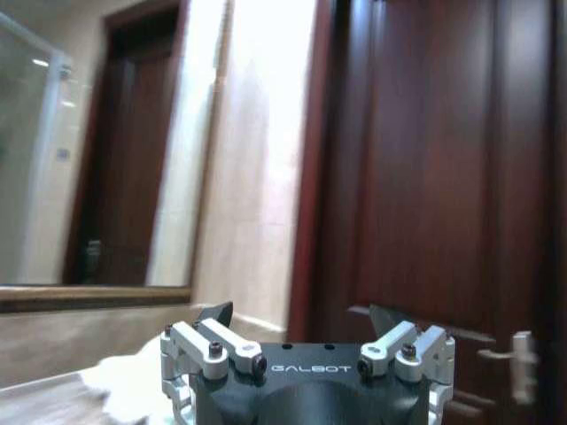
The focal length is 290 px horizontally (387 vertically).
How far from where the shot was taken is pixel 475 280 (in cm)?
83.2

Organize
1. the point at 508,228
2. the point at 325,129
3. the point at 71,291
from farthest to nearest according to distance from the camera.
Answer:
the point at 325,129, the point at 508,228, the point at 71,291

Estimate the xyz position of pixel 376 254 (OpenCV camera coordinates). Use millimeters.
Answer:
(295, 99, 965)

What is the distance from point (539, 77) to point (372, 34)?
521mm

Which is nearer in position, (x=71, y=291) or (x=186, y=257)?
(x=71, y=291)

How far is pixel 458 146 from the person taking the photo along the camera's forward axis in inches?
35.53

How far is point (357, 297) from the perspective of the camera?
965 mm

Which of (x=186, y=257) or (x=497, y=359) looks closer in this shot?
(x=497, y=359)

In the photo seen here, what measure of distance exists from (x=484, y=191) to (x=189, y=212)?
1008 millimetres

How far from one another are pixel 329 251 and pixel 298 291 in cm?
17.6

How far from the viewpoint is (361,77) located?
1078mm

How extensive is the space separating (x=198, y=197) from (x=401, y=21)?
0.876 m

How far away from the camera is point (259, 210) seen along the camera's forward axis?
1.072 m

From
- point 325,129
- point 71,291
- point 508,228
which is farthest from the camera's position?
point 325,129

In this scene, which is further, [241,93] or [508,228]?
[241,93]

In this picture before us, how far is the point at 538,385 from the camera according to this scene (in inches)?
28.92

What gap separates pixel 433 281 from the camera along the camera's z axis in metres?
0.879

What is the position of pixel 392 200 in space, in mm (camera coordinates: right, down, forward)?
(350, -37, 970)

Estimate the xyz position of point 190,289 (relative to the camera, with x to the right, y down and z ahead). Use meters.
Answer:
(-0.345, 0.199, 1.021)

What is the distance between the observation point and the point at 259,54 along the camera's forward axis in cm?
116.5

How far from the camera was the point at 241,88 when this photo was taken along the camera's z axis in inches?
46.41

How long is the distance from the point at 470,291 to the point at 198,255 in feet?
2.944

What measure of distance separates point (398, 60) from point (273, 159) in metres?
0.519
